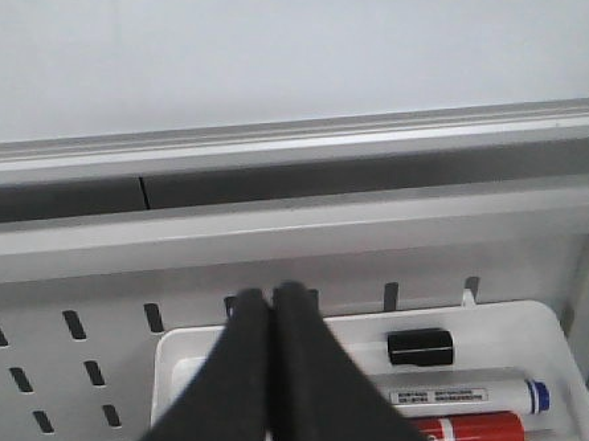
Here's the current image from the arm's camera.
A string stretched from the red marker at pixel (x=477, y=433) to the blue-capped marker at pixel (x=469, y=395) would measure 2 centimetres.
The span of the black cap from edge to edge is 2 centimetres.
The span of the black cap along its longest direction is 3 centimetres.
